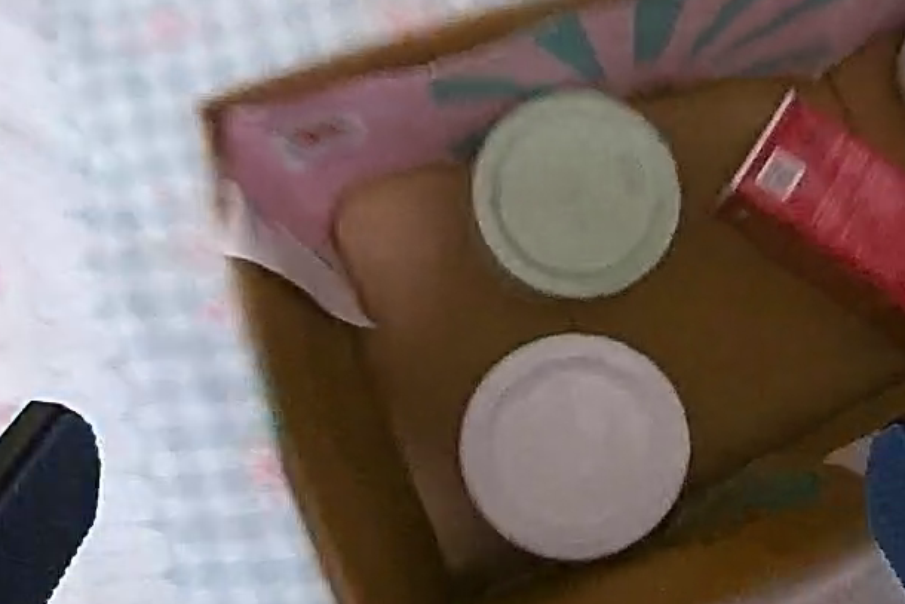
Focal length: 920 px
red carton in view:
yes
white-lidded jar (x, y):
<573, 447>
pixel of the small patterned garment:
small patterned garment not found
